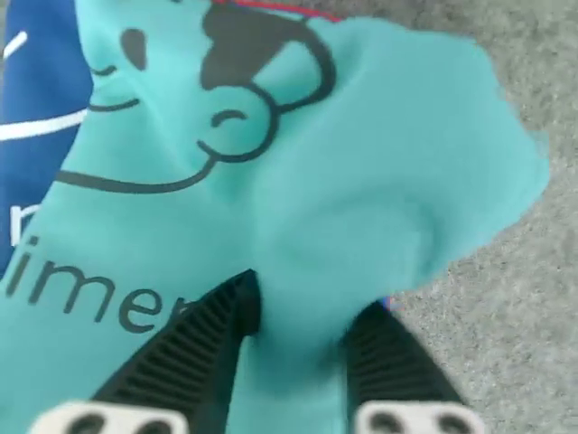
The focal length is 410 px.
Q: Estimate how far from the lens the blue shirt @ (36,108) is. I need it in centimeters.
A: 13.2 centimeters
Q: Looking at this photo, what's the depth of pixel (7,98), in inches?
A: 5.1 inches
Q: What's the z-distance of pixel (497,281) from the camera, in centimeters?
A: 19.5 centimeters
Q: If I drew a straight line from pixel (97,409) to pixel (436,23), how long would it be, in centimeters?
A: 17.4 centimeters
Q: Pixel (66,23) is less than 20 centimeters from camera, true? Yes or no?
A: Yes
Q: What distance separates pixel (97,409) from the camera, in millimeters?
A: 72 millimeters
